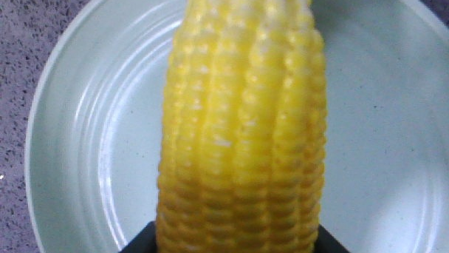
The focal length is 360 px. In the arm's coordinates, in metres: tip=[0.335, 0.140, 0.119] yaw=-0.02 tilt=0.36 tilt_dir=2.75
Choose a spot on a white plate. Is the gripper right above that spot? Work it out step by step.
White plate: pixel (397, 203)
Spot straight below the gripper: (234, 247)
Offset right in the image ≈ 0.052 m
Offset up in the image ≈ 0.009 m
Image right, in the arm's axes = (cos(yaw), sin(yaw)) = (cos(-0.02), sin(-0.02)) = (1.000, -0.020)
Image up, in the arm's axes = (-sin(yaw), cos(yaw)) = (0.020, 1.000)
Move = offset right × image right + offset up × image up = 0.052 × (1.000, -0.020) + 0.009 × (0.020, 1.000) = (0.052, 0.008) m
New position = tip + move = (0.335, 0.140) + (0.052, 0.008) = (0.387, 0.148) m
Length of the move = √(0.052² + 0.008²) = 0.053 m
Lined up (within 0.02 m)? 0.053 ≥ 0.02, so no
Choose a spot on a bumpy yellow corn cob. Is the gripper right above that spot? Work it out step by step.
Bumpy yellow corn cob: pixel (240, 182)
Spot straight below the gripper: (234, 247)
Offset right in the image ≈ 0.009 m
Offset up in the image ≈ 0.032 m
Image right, in the arm's axes = (cos(yaw), sin(yaw)) = (cos(-0.02), sin(-0.02)) = (1.000, -0.020)
Image up, in the arm's axes = (-sin(yaw), cos(yaw)) = (0.020, 1.000)
Move = offset right × image right + offset up × image up = 0.009 × (1.000, -0.020) + 0.032 × (0.020, 1.000) = (0.010, 0.032) m
New position = tip + move = (0.335, 0.140) + (0.010, 0.032) = (0.345, 0.172) m
Length of the move = √(0.010² + 0.032²) = 0.034 m
Lined up (within 0.02 m)? 0.034 ≥ 0.02, so no
